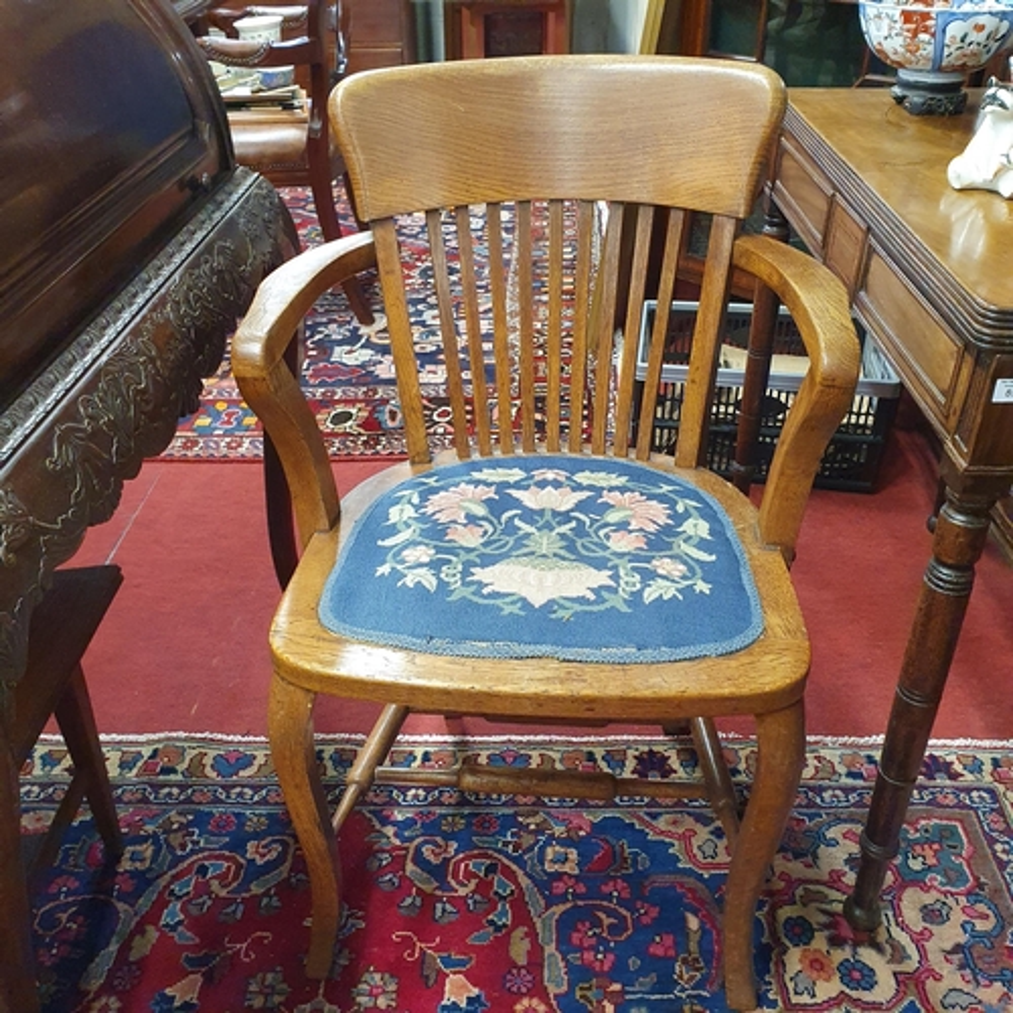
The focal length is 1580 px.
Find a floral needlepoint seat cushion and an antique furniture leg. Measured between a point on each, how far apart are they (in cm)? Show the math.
Floral needlepoint seat cushion: pixel (543, 566), depth ≈ 161.4 cm
Antique furniture leg: pixel (918, 691), depth ≈ 161.1 cm
Difference in the image plane ≈ 40.2 cm
Depth difference = 161.4 - 161.1 = 0.3 cm
Distance = √(difference in the image plane² + depth difference²) = √(40.2² + 0.3²) = 40.2 cm
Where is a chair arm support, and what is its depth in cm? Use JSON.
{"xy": [819, 381], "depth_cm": 150.4}
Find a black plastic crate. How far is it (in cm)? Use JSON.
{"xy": [778, 396], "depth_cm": 256.3}
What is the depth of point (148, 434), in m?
1.478
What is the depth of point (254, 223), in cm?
181.4
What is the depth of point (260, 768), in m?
2.034
